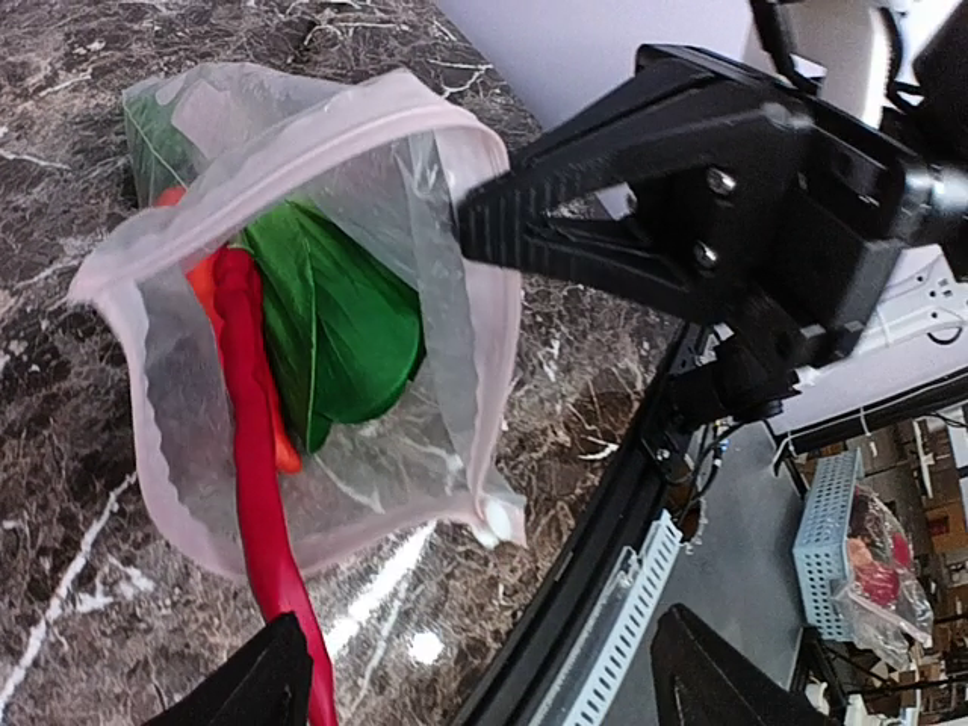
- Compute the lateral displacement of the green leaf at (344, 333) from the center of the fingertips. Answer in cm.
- Left 6.3 centimeters.
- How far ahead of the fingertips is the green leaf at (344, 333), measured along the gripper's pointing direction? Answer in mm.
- 161 millimeters.
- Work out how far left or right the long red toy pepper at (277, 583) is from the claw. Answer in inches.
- Left 2.6 inches.
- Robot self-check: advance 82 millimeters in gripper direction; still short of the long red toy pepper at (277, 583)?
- No.
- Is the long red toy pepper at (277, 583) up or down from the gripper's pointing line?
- Down.
